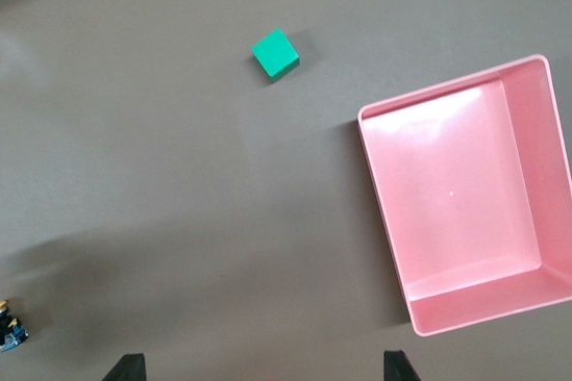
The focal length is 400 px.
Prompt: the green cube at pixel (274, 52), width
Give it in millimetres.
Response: Width-wise, the green cube at pixel (274, 52) comes in at 48 mm.

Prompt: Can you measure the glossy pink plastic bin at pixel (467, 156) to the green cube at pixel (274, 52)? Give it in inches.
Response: The straight-line distance between the glossy pink plastic bin at pixel (467, 156) and the green cube at pixel (274, 52) is 12.8 in.

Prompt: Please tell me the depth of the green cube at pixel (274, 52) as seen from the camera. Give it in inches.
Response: The depth of the green cube at pixel (274, 52) is 21.8 in.

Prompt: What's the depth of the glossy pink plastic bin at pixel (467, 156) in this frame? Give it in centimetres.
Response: The camera sees the glossy pink plastic bin at pixel (467, 156) at a depth of 60.8 cm.

